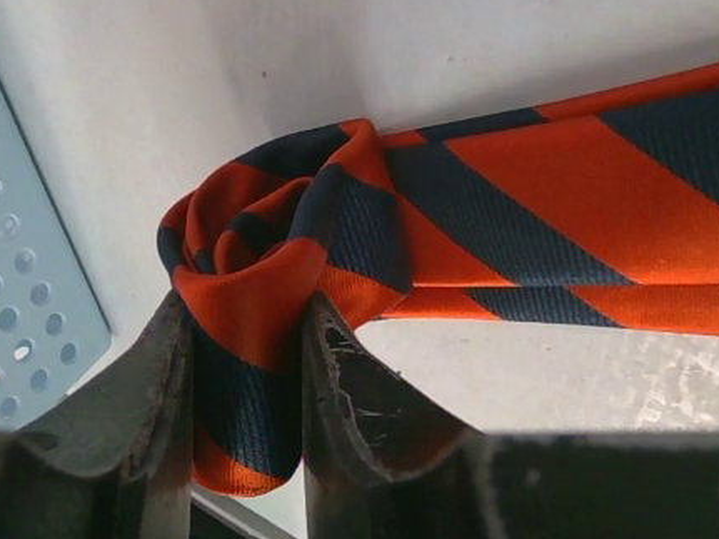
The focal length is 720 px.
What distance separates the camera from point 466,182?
0.150 m

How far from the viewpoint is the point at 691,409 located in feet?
0.542

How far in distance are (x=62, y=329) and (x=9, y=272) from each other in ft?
0.116

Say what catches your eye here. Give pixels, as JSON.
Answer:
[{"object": "tie", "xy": [641, 176]}]

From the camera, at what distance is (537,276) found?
152 mm

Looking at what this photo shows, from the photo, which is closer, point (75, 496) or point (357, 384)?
point (75, 496)

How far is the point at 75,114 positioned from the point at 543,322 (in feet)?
0.505

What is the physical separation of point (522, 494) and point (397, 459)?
0.095 ft

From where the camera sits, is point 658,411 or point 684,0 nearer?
point 684,0

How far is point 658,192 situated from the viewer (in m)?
0.128

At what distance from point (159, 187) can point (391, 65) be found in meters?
0.099

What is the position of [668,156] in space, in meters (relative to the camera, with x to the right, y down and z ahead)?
(0.050, -0.019, 0.124)

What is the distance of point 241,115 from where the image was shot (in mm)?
182

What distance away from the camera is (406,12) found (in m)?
0.142

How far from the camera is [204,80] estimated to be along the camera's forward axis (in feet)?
0.595

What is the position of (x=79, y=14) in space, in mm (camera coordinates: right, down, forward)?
(-80, -73, 191)

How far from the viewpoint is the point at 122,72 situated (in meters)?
0.196
